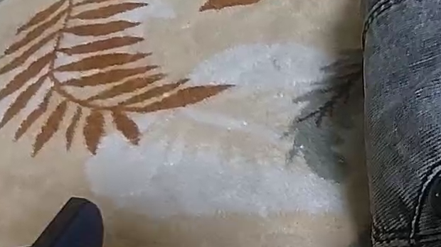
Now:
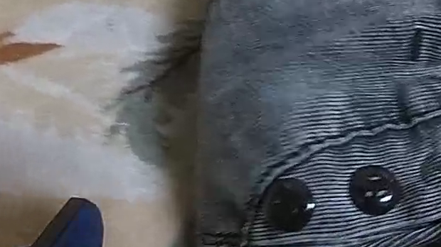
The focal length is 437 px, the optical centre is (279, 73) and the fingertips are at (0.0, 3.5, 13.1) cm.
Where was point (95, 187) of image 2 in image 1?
[282, 203]
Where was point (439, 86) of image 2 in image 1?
out of view
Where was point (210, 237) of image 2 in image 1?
[383, 234]
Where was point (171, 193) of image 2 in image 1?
[349, 202]
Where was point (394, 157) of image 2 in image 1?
out of view
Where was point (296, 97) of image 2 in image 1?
out of view
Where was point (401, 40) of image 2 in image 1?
out of view
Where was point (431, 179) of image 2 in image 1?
out of view
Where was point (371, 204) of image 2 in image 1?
out of view
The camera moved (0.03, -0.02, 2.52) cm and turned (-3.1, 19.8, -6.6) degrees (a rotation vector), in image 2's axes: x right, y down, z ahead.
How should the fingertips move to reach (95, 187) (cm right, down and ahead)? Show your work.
In image 1: (282, 203)
Lens distortion: too large to triangulate
Depth ≈ 14.9 cm
Right of the camera ≈ -6.9 cm
Down from the camera ≈ 4.3 cm
From the fingertips = (right, down, depth) − fingertips = (-6.9, 4.3, 14.9) − (0.0, 3.5, 13.1) = (-6.9, 0.8, 1.8) cm
Between the fingers? no
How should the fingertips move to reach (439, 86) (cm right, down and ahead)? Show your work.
In image 1: out of view, so can't triangulate
Depth ≈ 13.8 cm
Right of the camera ≈ 5.3 cm
Down from the camera ≈ 0.4 cm
From the fingertips = (right, down, depth) − fingertips = (5.3, 0.4, 13.8) − (0.0, 3.5, 13.1) = (5.3, -3.1, 0.7) cm
Between the fingers? no
